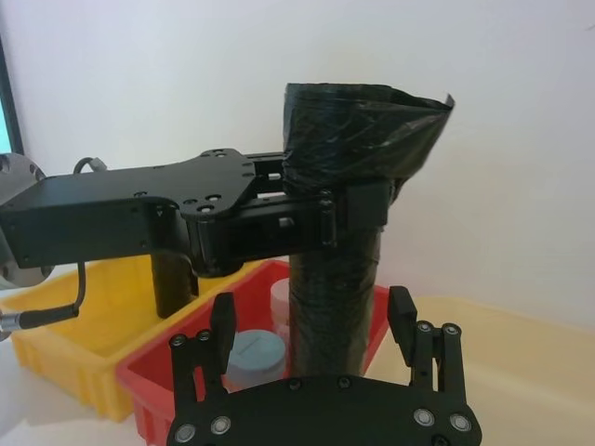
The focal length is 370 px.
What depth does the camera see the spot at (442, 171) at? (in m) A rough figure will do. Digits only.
0.42
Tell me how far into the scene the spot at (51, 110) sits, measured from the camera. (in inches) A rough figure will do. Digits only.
28
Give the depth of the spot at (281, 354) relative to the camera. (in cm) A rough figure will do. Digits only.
28
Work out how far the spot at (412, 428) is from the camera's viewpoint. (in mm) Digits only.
98
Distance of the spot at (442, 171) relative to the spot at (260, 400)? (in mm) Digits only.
371
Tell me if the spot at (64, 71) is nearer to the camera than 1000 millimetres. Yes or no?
yes
